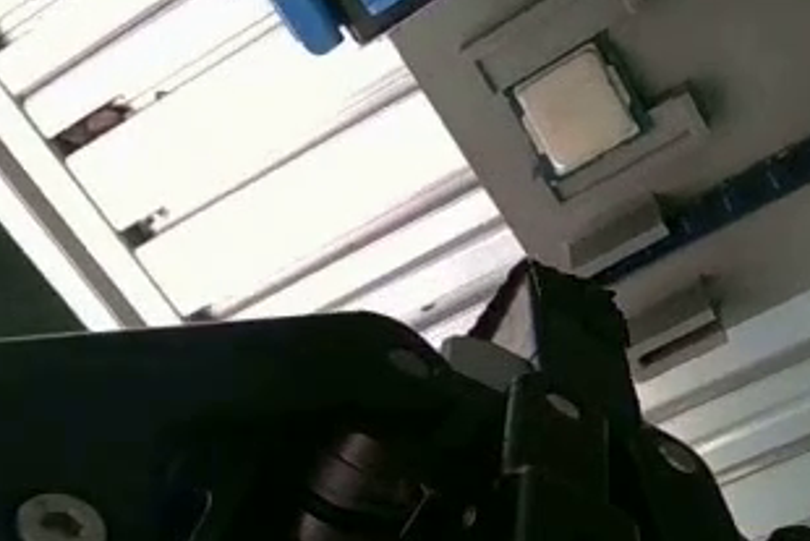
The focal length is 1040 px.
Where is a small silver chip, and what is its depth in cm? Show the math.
Location: (573, 105)
Opposite edges: (549, 65), (601, 153)
Size in the image = √((601 - 549)² + (153 - 65)²) = 102 px
Real size ≈ 3.3 cm
Distance from the camera = focal length × real size / size in the image = 1040 × 3.3 / 102 = 33.6 cm
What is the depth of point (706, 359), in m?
0.40
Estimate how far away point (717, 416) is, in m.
0.41
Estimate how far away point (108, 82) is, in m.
0.36
